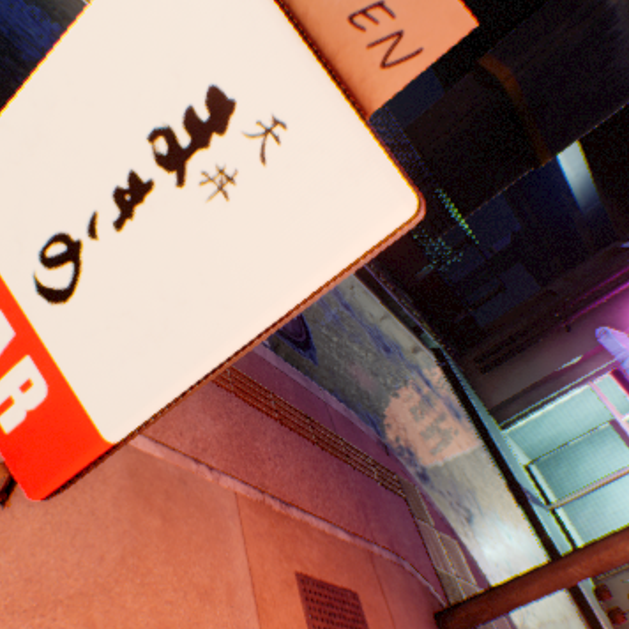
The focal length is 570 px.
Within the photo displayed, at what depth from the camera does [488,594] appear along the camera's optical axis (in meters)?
4.14

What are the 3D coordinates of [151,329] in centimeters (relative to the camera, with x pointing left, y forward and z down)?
(37, 124, 4)

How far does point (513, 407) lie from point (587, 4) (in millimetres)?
9701

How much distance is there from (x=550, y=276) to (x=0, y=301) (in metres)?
60.1

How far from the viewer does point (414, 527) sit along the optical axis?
516cm

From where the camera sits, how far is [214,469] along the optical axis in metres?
3.05

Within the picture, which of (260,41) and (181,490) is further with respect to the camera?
(181,490)

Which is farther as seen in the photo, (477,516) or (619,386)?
(619,386)

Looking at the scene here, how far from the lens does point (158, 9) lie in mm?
1208

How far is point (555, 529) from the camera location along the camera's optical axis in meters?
12.8

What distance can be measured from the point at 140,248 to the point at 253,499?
231 cm

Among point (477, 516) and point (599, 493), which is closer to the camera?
point (477, 516)

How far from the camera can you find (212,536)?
267cm

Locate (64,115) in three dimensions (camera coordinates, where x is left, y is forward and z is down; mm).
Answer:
(566, 1279, -439)

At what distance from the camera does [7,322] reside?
4.43 ft

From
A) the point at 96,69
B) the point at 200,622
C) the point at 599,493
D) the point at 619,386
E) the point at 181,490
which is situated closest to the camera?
the point at 96,69

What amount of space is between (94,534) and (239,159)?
5.39ft

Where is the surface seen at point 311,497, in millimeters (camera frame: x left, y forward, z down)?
(28, 3819, 1281)

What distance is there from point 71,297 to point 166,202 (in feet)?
1.09

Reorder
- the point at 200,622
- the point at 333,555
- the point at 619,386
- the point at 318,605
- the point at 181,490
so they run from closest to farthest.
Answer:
the point at 200,622
the point at 181,490
the point at 318,605
the point at 333,555
the point at 619,386

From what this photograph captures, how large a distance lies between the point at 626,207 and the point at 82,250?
2731 centimetres

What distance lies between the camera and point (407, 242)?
1549cm

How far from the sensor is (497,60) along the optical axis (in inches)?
610
